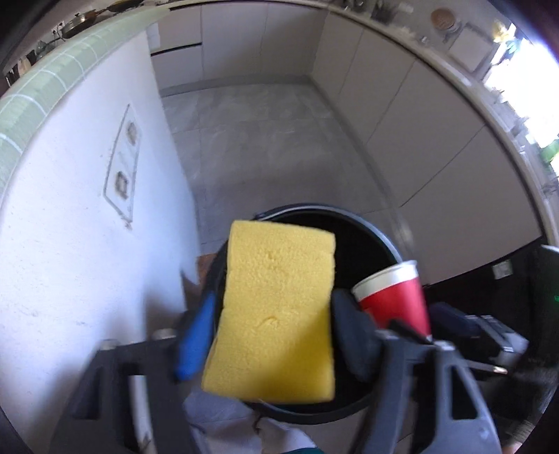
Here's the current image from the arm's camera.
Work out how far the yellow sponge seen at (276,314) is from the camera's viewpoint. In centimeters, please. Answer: ~9.4 centimeters
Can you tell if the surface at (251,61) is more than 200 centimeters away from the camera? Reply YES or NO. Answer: NO
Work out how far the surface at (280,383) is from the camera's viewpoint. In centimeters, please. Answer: ~8.0 centimeters
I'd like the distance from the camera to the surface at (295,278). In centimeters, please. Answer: ~10.2 centimeters
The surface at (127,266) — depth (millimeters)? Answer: ~214 millimeters
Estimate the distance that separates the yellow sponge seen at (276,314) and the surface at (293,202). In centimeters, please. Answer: ~96.3 centimeters
